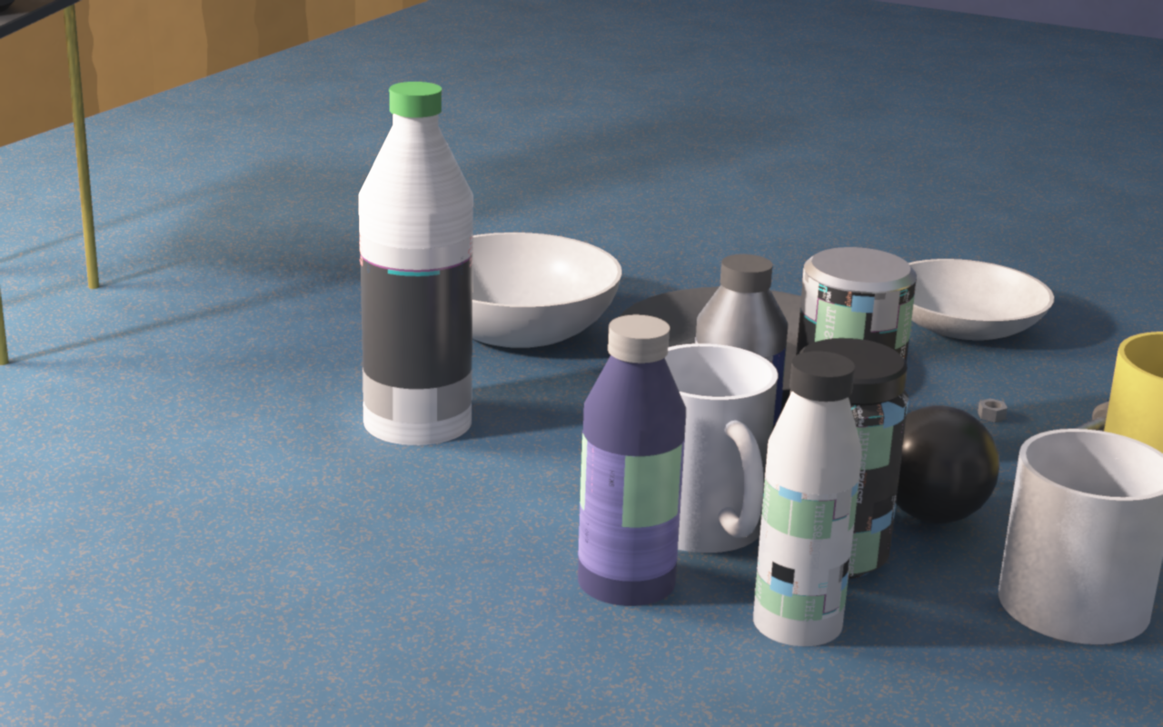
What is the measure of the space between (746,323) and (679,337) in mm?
201

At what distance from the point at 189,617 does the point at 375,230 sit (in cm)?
25.7

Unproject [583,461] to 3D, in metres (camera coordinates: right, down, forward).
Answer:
(0.001, 0.050, 0.878)

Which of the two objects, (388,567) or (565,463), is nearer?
(388,567)

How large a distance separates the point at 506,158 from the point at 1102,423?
68.0cm

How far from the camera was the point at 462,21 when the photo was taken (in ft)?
6.801

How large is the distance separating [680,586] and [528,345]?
0.305m

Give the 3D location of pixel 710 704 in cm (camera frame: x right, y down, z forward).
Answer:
(6.1, 16.1, 81.4)

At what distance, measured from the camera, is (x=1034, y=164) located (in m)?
1.617

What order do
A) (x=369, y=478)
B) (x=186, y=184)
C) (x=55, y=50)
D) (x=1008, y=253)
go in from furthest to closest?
(x=55, y=50)
(x=186, y=184)
(x=1008, y=253)
(x=369, y=478)

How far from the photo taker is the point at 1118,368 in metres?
1.011

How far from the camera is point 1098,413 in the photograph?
1085 millimetres

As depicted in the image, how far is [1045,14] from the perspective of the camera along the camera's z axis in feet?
7.096

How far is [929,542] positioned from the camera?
3.152ft

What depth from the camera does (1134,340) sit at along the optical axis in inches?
40.72

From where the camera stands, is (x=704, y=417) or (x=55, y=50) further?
(x=55, y=50)

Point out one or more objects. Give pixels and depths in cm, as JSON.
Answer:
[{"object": "bottle", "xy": [631, 469], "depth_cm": 85.8}]

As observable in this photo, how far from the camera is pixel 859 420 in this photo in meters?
0.876
